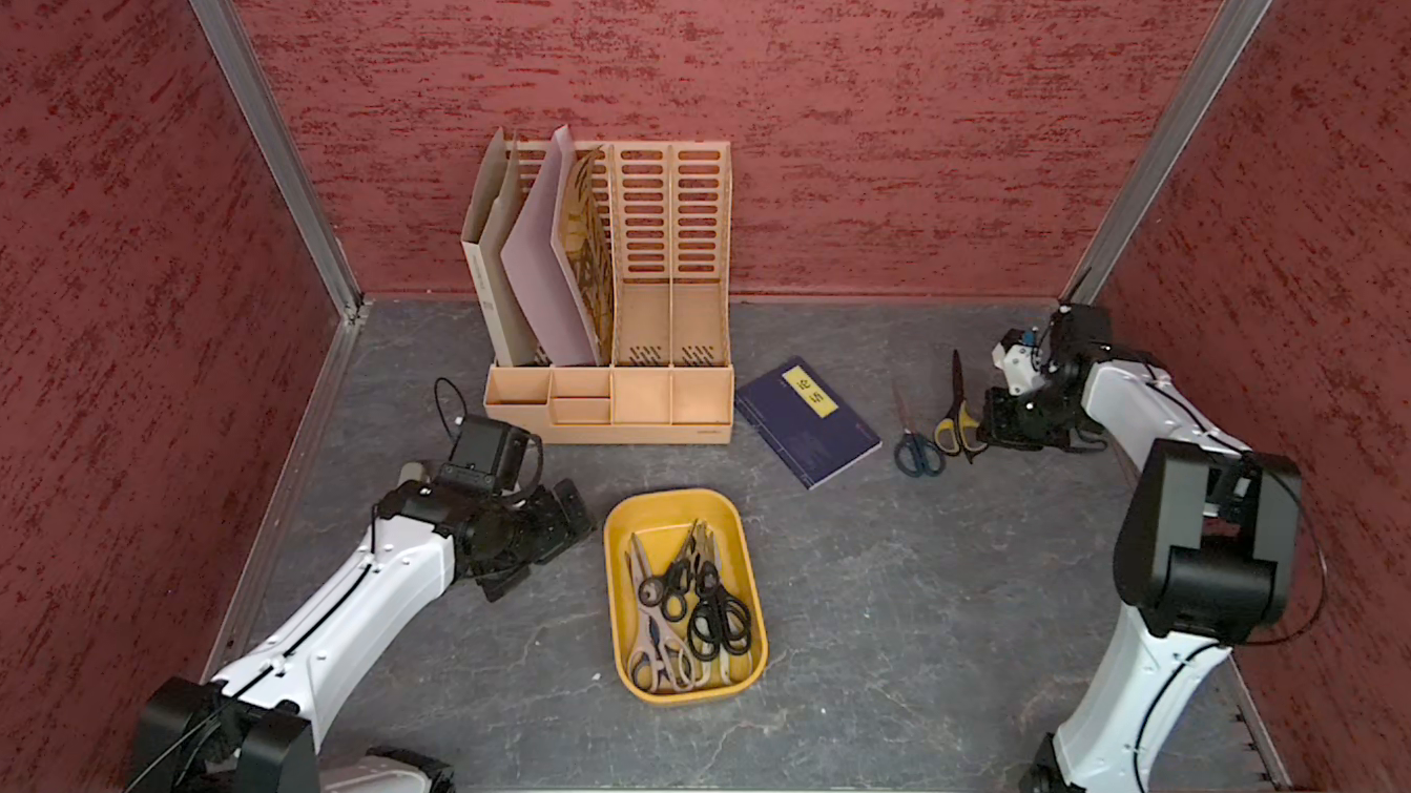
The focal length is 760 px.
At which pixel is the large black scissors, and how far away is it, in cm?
(718, 622), 85.7 cm
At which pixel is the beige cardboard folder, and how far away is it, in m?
(498, 299), 0.929 m
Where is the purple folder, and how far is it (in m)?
(533, 259), 0.957 m
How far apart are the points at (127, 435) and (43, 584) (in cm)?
15.9
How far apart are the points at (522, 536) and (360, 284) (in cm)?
70.8
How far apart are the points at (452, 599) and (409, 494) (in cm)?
35.0
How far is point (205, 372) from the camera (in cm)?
90.2
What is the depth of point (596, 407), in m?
1.035
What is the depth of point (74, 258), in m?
0.707
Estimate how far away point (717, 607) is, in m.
0.869
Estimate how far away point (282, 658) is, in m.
0.459
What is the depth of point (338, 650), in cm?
47.6
